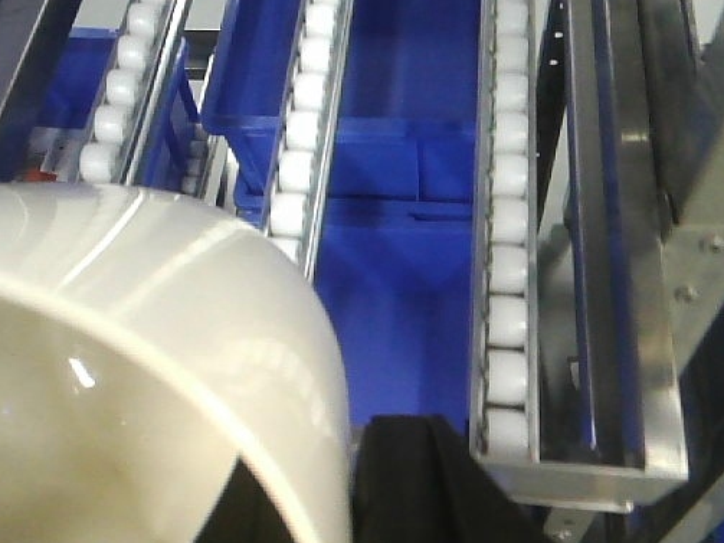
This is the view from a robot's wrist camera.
Q: So how far is the white bin seen at <71, 386> from point <259, 467> (millimetres)? No need to be exact.
A: approximately 91 millimeters
Q: Let me know the depth of point <26, 391>. In millimetres, please. No need to be exact.
A: approximately 150 millimeters
Q: Which has the larger distance to the camera, the white bin seen at <71, 386> or point <259, 467>?
A: the white bin seen at <71, 386>
Q: Order point <425, 228> and point <510, 107> by distance to the camera: which is closest?
A: point <510, 107>
Q: Quick one: depth of point <534, 481> (millimetres)? No need to be exact.
A: approximately 390 millimeters
Q: Which is further off, point <91, 192> or point <405, 376>?
A: point <405, 376>
Q: How far is point <91, 192> to point <534, 481> (millimetres)? No need to be exact.
A: approximately 331 millimeters
Q: How far is it from point <405, 376> over to point <425, 228> (millimetres)? No need to be exact.
A: approximately 192 millimeters
